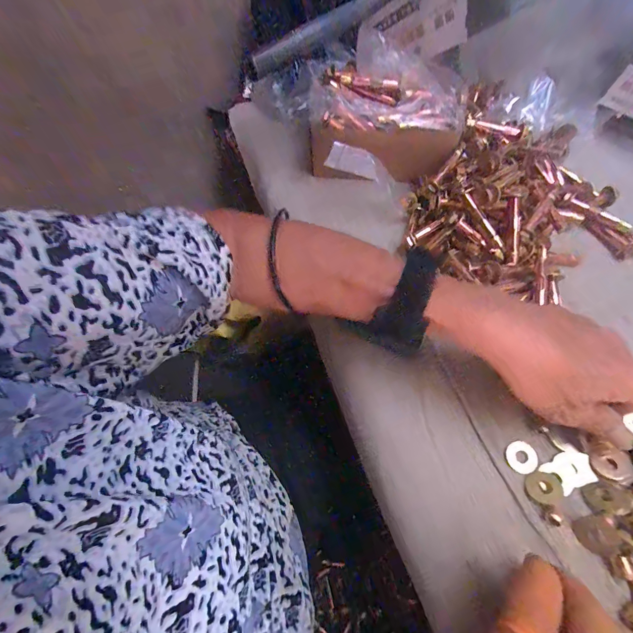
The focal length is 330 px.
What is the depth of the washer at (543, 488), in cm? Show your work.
Edges: (524, 488), (563, 489)
Physical span ~ 2.6 cm
Apparent span = sqrt((563 - 524)**2 + (489 - 488)**2) = 39 px
Distance from the camera = focal length * physical span / apparent span = 330 * 2.6 / 39 = 22.0 cm
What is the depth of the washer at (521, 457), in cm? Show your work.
Edges: (521, 440), (521, 474)
Physical span ~ 2.4 cm
Apparent span = 474 - 440 = 34 px
Distance from the camera = focal length * physical span / apparent span = 330 * 2.4 / 34 = 23.3 cm
